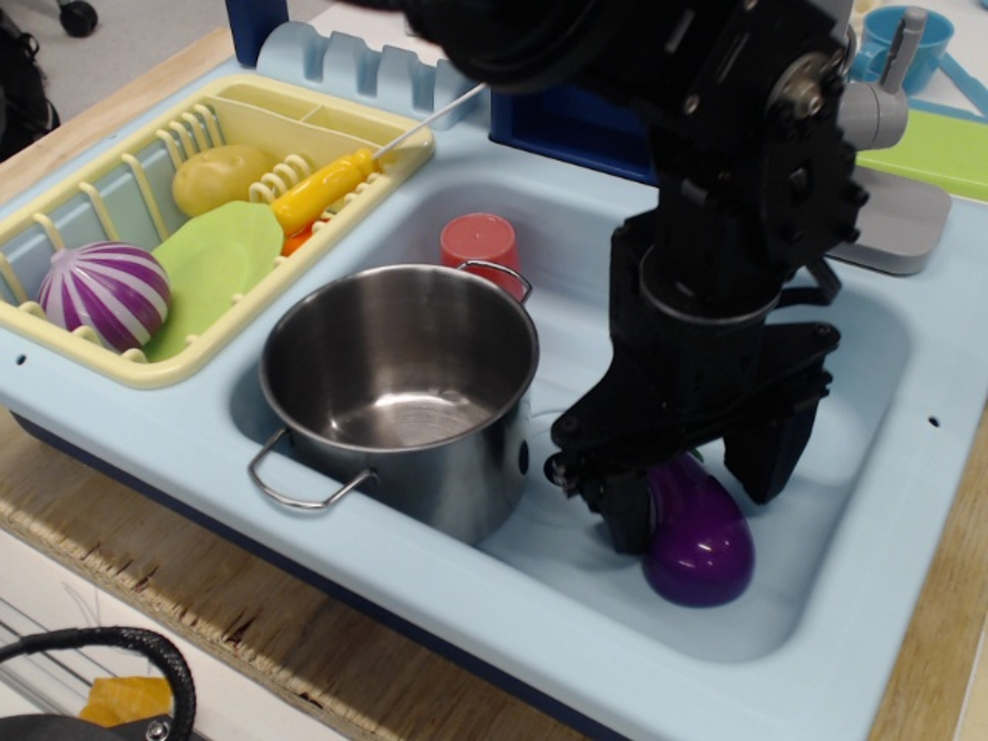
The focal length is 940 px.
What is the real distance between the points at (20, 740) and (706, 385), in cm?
22.3
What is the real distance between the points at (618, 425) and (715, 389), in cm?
3.1
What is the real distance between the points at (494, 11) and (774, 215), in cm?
10.3
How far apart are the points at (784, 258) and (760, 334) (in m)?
0.04
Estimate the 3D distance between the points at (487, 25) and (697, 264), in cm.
11.8
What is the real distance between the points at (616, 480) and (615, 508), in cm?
1.3
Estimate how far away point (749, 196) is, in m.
0.23
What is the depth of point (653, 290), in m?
0.26
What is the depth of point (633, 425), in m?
0.29
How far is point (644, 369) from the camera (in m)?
0.30
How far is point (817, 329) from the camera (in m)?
0.31
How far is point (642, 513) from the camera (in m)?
0.31
